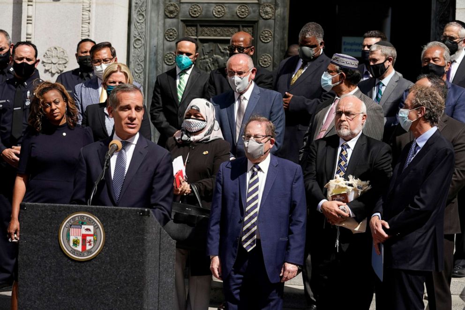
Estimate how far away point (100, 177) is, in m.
4.395
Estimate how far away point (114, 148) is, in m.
4.633
